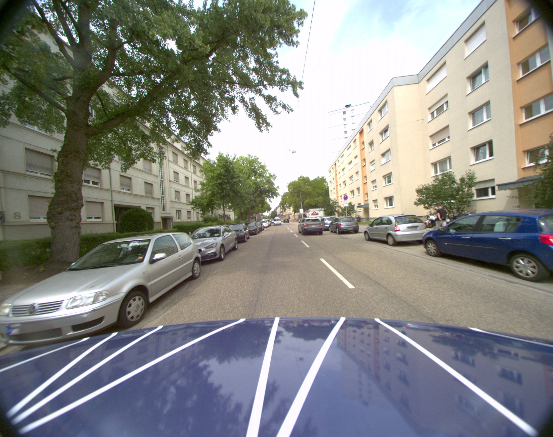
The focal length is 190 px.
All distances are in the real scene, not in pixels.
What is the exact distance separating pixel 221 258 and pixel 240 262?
31.4 inches

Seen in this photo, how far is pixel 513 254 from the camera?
427 centimetres

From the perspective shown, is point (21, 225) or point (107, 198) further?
point (107, 198)

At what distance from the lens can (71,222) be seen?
22.4 ft

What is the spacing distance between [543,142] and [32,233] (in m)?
31.2

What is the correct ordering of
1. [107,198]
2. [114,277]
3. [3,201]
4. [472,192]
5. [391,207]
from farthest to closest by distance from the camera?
[391,207] > [107,198] > [472,192] > [3,201] > [114,277]

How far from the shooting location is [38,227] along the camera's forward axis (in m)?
12.5

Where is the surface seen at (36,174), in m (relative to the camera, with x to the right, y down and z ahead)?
(-15.90, -3.05, 12.81)

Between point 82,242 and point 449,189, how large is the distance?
85.4 feet

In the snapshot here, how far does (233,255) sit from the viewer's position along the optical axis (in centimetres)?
948

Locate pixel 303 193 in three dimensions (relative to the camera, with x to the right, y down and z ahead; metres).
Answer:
(10.25, -10.66, 75.57)

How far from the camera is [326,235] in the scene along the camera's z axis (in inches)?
680

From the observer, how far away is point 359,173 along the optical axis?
32.6 meters

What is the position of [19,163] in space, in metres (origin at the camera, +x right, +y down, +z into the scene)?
(-15.68, -3.45, 11.81)

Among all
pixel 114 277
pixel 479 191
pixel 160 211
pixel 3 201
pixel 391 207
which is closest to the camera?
pixel 114 277

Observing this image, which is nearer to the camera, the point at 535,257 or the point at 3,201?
the point at 535,257

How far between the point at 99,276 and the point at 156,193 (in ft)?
83.3

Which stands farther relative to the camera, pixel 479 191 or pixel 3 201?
pixel 479 191

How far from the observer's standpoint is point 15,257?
20.2 feet

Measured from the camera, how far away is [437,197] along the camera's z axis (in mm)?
17067

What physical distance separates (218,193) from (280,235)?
32.4ft

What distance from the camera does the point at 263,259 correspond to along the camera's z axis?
7930 millimetres

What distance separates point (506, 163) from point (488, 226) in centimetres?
1308
